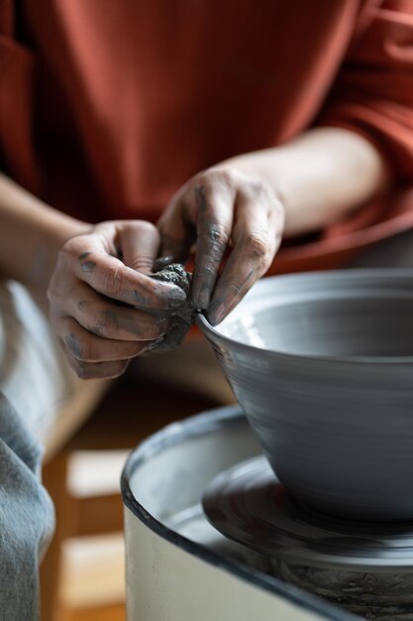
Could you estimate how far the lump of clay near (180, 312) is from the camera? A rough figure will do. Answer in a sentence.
From the viewpoint of this photo, the lump of clay near (180, 312) is 79 centimeters away.

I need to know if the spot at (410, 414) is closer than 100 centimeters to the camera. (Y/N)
Y

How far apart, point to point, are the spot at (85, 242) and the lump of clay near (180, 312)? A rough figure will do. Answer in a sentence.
The distance separating the spot at (85, 242) and the lump of clay near (180, 312) is roughly 8 centimeters.

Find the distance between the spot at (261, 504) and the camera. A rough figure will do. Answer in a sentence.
From the look of it, the spot at (261, 504) is 84 centimeters from the camera.

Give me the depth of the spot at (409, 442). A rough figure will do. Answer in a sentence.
From the look of it, the spot at (409, 442) is 76 centimeters from the camera.

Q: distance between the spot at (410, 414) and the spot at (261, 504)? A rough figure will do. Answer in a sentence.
Measured in 3D, the distance from the spot at (410, 414) to the spot at (261, 504) is 14 centimeters.

